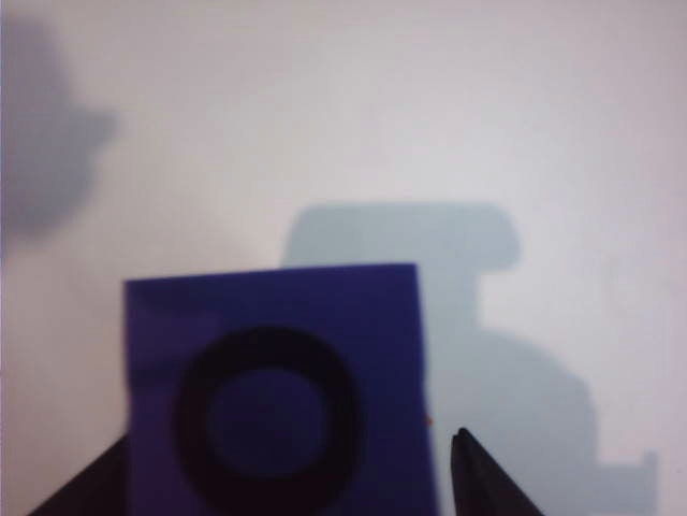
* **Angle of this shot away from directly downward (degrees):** 10 degrees
